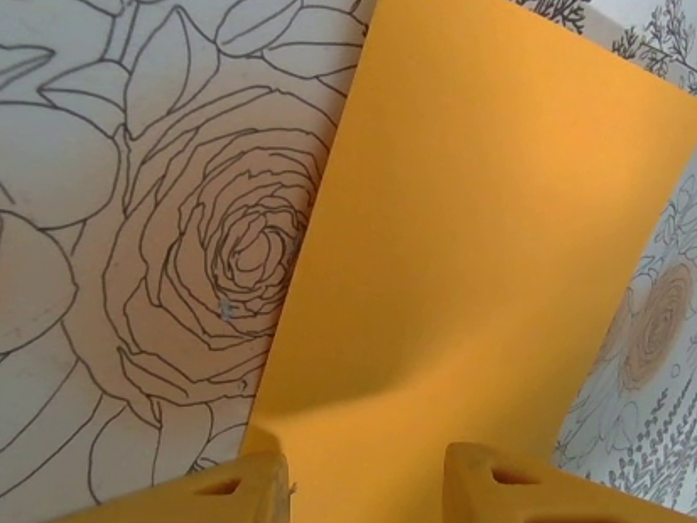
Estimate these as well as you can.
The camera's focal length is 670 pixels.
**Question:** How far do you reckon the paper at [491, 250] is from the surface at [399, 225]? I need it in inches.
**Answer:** 0.9 inches.

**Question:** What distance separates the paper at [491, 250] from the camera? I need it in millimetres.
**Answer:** 109 millimetres.

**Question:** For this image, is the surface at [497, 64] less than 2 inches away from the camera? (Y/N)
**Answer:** N.

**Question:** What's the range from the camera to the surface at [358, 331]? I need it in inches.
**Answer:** 3.7 inches.

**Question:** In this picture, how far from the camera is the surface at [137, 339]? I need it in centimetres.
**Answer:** 7.1 centimetres.

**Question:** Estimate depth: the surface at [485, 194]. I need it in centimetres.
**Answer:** 10.1 centimetres.

